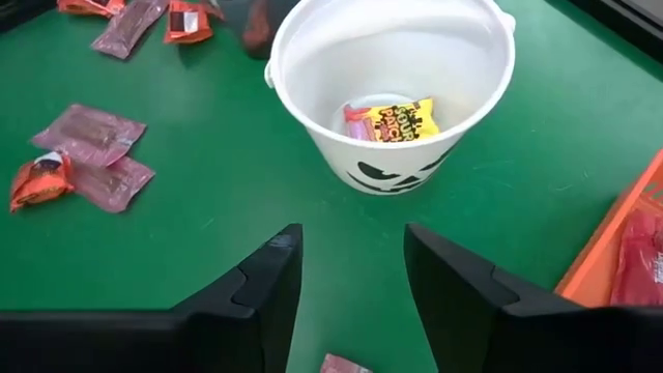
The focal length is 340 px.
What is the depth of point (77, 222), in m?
0.317
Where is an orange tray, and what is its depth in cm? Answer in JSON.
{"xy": [637, 254], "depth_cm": 23.8}
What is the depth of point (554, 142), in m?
0.293
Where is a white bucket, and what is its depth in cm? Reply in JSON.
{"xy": [394, 84], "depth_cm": 31.3}
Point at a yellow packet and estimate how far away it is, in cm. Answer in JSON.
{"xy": [399, 118], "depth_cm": 29.9}
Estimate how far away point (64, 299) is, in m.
0.289
